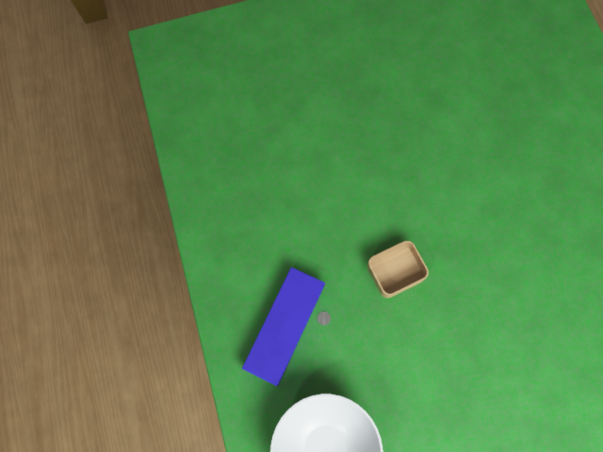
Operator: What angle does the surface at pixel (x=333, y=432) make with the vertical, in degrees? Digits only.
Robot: 89
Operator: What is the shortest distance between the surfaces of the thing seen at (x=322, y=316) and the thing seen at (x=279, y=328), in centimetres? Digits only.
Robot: 1.0
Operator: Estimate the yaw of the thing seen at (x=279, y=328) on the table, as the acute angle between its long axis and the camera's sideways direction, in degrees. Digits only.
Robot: 65
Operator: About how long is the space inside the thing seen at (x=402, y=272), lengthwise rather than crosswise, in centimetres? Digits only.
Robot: 7.8
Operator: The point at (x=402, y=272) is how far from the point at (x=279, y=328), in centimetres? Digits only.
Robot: 22.6
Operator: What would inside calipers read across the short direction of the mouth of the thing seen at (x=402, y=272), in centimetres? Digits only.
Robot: 6.5
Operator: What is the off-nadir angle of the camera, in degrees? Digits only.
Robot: 16
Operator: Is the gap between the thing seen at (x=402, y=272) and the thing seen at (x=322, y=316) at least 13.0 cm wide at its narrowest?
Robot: No
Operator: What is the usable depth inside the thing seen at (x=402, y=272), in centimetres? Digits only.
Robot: 2.9
